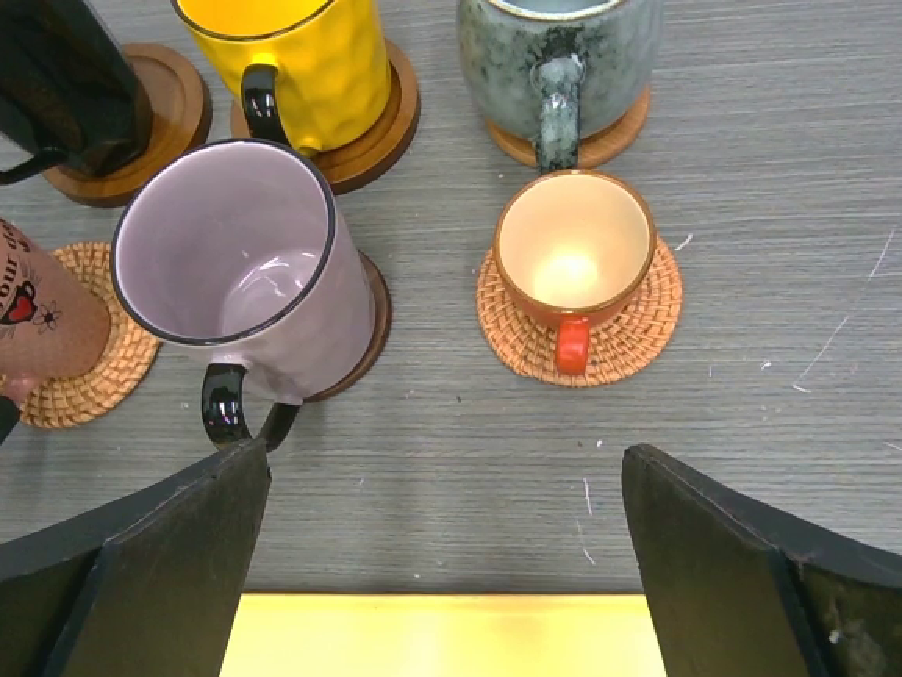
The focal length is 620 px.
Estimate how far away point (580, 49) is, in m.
0.25
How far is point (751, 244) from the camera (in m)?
0.30
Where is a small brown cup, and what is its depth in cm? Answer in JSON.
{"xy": [576, 238], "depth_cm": 25.1}
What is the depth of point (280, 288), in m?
0.32
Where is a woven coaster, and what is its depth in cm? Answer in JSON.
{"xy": [61, 402], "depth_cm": 31.9}
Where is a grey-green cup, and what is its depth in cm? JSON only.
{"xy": [555, 69], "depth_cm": 24.8}
